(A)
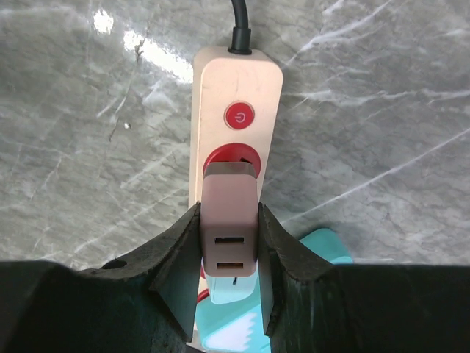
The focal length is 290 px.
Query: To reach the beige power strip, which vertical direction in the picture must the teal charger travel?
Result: up
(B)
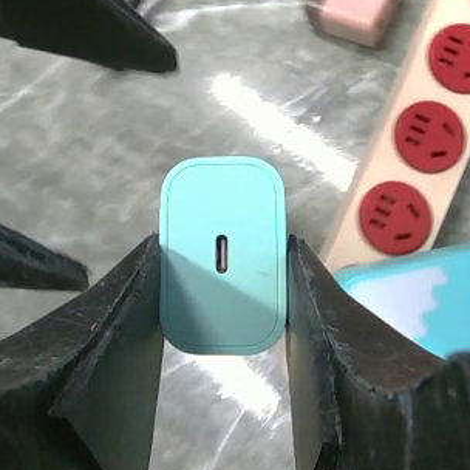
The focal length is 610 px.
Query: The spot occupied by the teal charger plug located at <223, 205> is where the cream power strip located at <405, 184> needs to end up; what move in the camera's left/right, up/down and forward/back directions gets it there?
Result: 0.08 m left, then 0.00 m down, then 0.17 m back
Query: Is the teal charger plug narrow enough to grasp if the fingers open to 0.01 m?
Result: no
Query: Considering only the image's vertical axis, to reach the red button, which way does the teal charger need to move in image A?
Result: up
